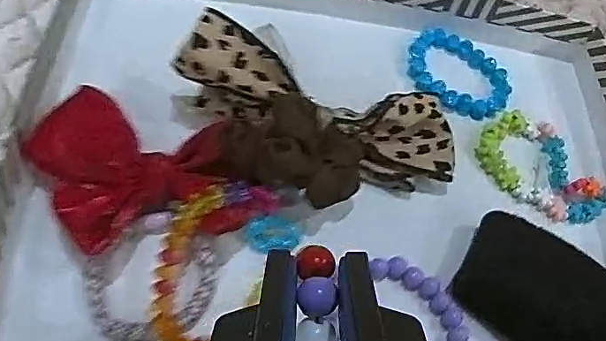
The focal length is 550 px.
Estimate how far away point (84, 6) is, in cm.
28.4
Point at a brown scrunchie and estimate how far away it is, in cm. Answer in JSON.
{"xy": [287, 147], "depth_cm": 22.4}
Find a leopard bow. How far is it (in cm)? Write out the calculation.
Pixel: (405, 139)
Opposite edges: (180, 50), (454, 159)
Size in the image = sqrt((454 - 180)^2 + (159 - 50)^2) = 295 px
Actual size: about 14.1 cm
Depth = focal length * actual size / size in the image = 550 * 14.1 / 295 = 26.3 cm
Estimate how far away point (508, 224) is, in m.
0.245
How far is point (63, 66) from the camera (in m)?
0.263
